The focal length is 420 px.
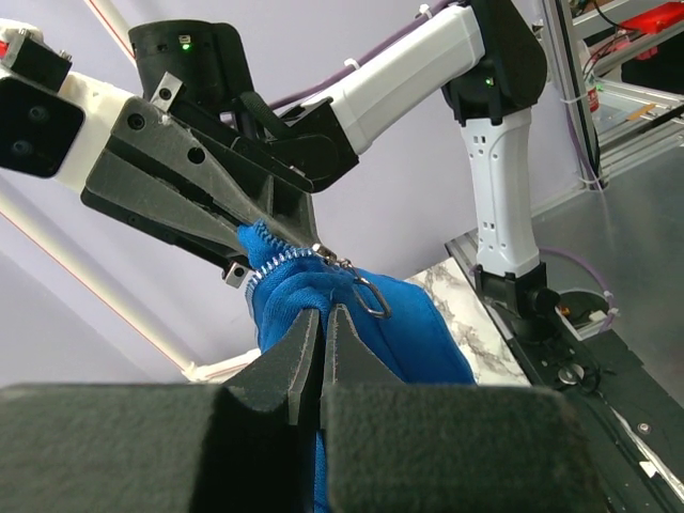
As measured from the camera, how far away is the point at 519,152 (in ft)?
1.497

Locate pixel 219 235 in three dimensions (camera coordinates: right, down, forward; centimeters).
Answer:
(-5.7, -1.2, 18.8)

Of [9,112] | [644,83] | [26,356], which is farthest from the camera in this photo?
[644,83]

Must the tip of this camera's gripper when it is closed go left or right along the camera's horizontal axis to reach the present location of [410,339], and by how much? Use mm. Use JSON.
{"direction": "right", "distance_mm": 37}

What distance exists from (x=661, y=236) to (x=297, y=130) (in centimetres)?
61.9

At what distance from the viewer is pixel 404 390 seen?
34 millimetres

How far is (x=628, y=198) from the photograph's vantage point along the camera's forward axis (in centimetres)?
73.2

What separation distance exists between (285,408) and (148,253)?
0.852 meters

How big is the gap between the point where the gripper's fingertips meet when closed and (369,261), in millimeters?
740

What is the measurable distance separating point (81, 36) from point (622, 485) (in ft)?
2.932

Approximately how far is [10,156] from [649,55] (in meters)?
1.411

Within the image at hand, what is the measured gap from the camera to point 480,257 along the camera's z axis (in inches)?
21.37

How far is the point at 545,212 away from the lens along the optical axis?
0.811 metres

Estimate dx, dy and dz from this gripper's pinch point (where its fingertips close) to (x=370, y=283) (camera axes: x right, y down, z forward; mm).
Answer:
(17, -9, 30)

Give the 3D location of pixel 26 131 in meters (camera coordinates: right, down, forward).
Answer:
(-0.149, -0.060, 0.193)

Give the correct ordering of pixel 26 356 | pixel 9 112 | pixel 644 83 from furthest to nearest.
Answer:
pixel 644 83, pixel 26 356, pixel 9 112

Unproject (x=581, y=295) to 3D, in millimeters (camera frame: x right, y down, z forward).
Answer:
(358, 51, 630)

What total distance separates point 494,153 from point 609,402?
0.328 m

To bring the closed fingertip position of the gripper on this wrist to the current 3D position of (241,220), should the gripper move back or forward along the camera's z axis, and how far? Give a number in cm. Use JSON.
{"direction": "forward", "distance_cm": 3.5}

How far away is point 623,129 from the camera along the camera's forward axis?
88.2cm

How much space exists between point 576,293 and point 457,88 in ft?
1.253

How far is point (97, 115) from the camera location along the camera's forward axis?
0.211m

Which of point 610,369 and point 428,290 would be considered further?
point 428,290

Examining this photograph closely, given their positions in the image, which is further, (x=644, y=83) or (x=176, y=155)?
(x=644, y=83)

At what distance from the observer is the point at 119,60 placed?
624 mm

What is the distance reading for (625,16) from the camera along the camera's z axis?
97.3 centimetres

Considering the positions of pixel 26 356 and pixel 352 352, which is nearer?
pixel 352 352
